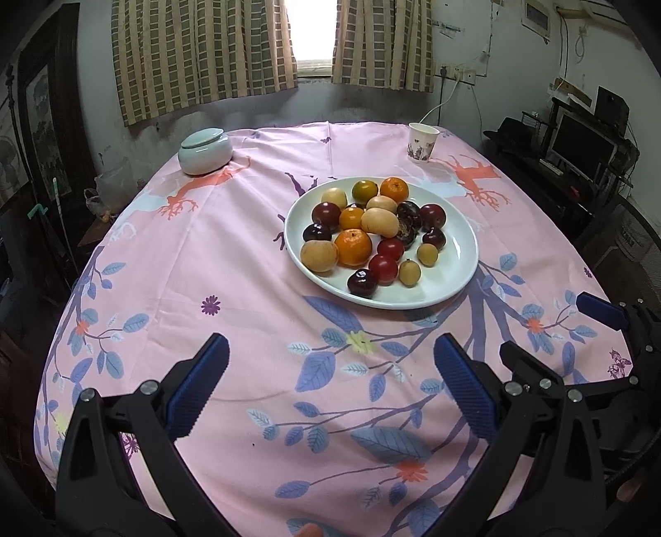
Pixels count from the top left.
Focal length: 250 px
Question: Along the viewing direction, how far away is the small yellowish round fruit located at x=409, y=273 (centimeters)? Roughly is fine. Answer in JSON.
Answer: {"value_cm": 27}

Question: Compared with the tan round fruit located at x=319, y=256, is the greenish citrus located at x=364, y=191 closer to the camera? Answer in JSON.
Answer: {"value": false}

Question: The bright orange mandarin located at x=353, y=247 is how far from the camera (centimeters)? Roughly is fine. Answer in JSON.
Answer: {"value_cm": 29}

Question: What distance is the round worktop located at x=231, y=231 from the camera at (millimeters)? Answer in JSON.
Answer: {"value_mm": 361}

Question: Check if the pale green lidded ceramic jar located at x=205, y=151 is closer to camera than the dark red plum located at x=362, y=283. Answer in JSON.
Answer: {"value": false}

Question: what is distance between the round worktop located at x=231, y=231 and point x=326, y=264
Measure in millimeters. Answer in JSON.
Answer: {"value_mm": 175}

